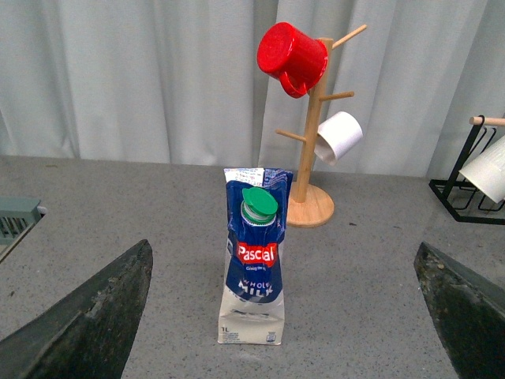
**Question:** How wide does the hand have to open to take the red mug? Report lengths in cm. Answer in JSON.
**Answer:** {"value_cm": 9.2}

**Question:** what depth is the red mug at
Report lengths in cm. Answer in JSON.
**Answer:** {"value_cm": 38.2}

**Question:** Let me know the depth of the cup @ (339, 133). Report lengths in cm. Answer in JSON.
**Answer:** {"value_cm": 51.1}

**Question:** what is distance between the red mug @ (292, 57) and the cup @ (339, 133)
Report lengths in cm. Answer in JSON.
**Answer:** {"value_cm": 17.3}

